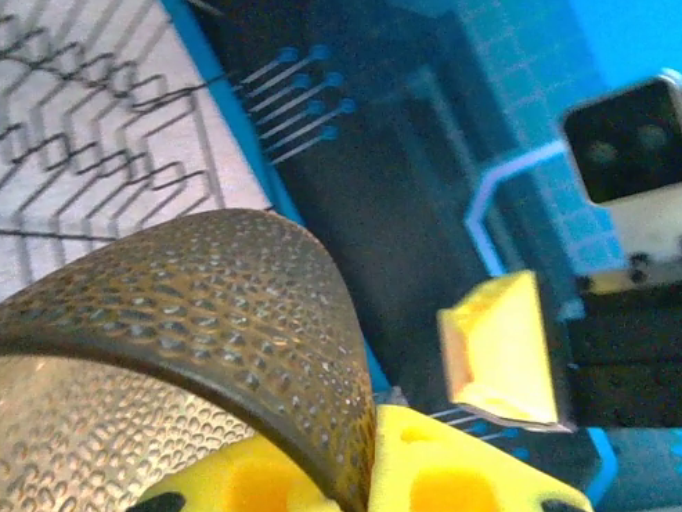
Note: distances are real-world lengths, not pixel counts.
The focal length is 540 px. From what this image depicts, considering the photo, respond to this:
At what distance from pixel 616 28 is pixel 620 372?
0.48m

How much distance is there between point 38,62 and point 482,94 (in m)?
0.45

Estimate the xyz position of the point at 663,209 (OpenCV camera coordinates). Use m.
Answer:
(0.123, -0.018, 0.202)

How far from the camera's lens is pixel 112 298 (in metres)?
0.07

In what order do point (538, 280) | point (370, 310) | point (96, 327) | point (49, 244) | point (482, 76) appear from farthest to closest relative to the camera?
point (370, 310)
point (482, 76)
point (49, 244)
point (538, 280)
point (96, 327)

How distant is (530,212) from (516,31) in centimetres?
20.8

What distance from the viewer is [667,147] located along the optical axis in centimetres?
19.0

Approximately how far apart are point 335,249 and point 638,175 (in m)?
0.57

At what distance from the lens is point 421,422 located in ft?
0.27

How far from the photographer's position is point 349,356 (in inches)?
3.58

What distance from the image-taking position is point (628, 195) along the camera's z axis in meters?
0.20

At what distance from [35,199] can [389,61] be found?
0.41m

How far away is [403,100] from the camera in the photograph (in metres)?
0.65

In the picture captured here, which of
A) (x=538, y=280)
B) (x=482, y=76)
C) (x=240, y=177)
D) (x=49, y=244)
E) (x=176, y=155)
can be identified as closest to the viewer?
(x=538, y=280)

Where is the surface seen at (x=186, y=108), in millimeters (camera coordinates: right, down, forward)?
(-176, -168, 610)

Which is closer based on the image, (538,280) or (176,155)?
(538,280)

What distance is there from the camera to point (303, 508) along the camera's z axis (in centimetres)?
6.3

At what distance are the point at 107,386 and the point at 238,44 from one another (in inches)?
25.91

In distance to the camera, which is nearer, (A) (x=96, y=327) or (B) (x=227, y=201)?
(A) (x=96, y=327)

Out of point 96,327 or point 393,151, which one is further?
point 393,151

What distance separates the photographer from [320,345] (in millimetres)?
83

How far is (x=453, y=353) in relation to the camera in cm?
17.4

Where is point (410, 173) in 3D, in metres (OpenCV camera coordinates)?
(0.087, -0.104, 0.677)
